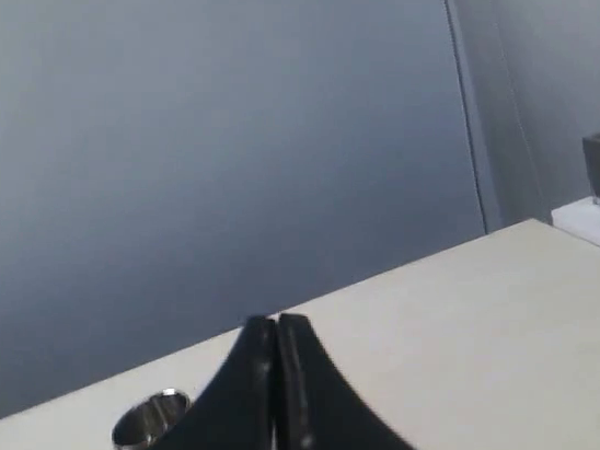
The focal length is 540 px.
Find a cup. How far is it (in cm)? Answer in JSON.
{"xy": [151, 420], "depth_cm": 47.2}
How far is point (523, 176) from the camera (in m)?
1.015
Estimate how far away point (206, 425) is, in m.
0.074
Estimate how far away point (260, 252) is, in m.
0.945
